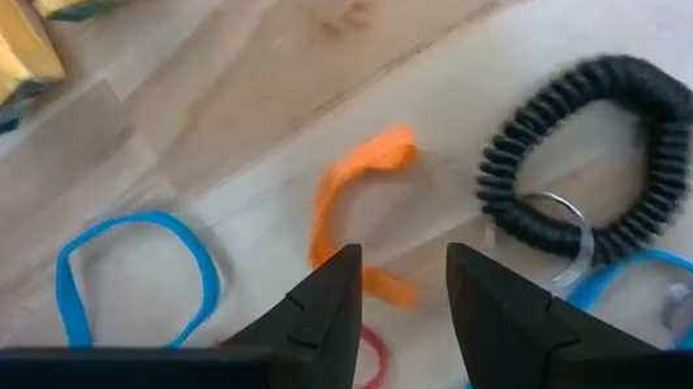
Which one is deeper in the image, the surface at x=631, y=186 or the surface at x=162, y=217?
The more distant is the surface at x=162, y=217.
Which one is deeper in the image, the surface at x=271, y=312 or the surface at x=674, y=137?
The more distant is the surface at x=674, y=137.
I want to know how far the surface at x=227, y=93 is from the camera.
It's roughly 11.6 centimetres from the lens.
Camera distance of the surface at x=193, y=12?
It's roughly 11.1 centimetres from the lens.
Based on this photo, what's the distance between the surface at x=271, y=312 and the surface at x=227, y=93?
Straight line: 6.9 centimetres.
